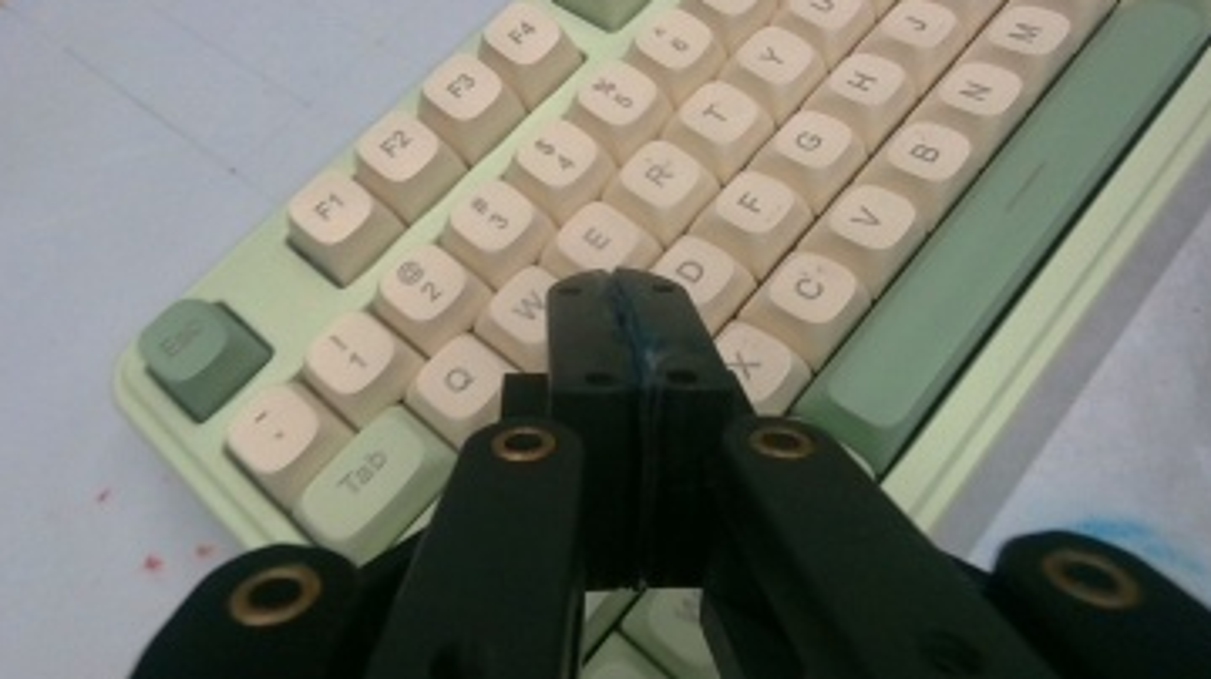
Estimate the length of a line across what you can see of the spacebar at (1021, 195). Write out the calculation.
Actual size ~ 1.8 cm
Edge pixels: (987, 168), (1064, 228)
Size in pixels = sqrt((1064 - 987)**2 + (228 - 168)**2) = 98 px
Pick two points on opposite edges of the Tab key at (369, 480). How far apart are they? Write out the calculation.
Actual size ~ 1.7 cm
Edge pixels: (341, 452), (408, 518)
Size in pixels = sqrt((408 - 341)**2 + (518 - 452)**2) = 94 px
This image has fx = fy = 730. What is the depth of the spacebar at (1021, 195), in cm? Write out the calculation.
Depth = focal length * actual size / size in pixels = 730 * 1.8 / 98 = 13.4 cm
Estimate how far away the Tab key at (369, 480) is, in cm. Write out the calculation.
Depth = focal length * actual size / size in pixels = 730 * 1.7 / 94 = 13.2 cm
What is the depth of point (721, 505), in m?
0.080
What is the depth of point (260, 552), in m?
0.064
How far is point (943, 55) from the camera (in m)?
0.151
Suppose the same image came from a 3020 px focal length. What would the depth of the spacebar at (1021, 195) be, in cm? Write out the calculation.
Depth = focal length * actual size / size in pixels = 3020 * 1.8 / 98 = 55.5 cm
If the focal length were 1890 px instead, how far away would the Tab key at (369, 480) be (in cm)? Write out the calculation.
Depth = focal length * actual size / size in pixels = 1890 * 1.7 / 94 = 34.2 cm
